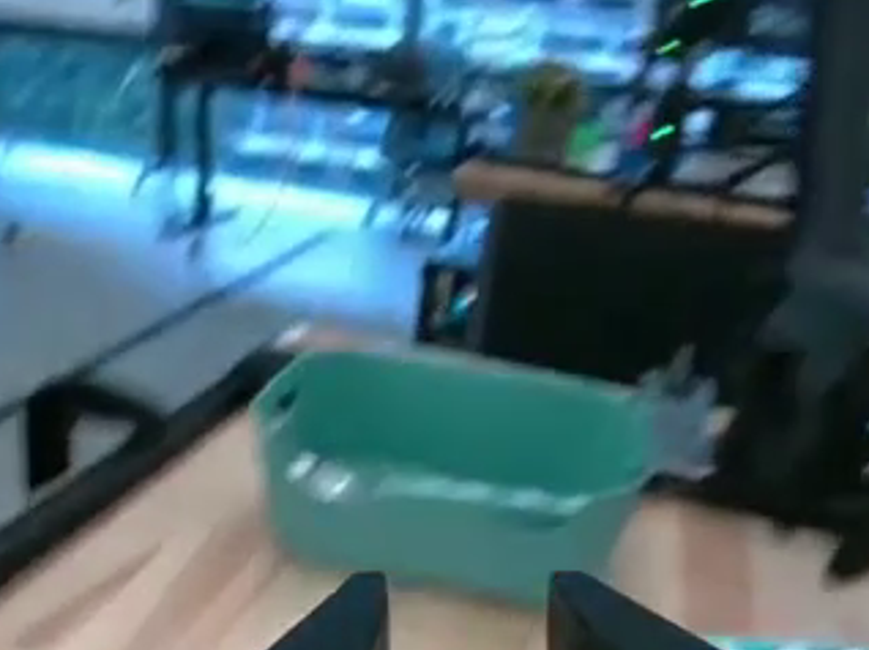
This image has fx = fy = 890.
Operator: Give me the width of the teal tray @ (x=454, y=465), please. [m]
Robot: My estimate is 0.189 m.
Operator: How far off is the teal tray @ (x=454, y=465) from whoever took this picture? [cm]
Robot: That's 54.8 cm.
